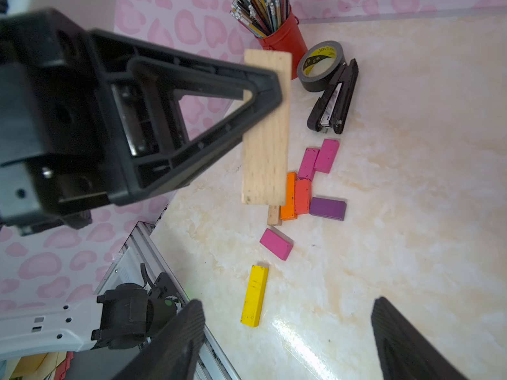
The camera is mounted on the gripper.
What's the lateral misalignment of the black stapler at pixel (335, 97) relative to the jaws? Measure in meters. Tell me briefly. Something like 0.100 m right.
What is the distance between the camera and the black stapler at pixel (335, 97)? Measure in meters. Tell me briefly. Depth: 0.433 m.
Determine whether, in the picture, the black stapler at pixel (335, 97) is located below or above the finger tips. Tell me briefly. The black stapler at pixel (335, 97) appears above the finger tips in the picture.
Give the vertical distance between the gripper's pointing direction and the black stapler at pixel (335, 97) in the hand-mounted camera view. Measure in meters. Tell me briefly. Moving 0.045 m up aligns it.
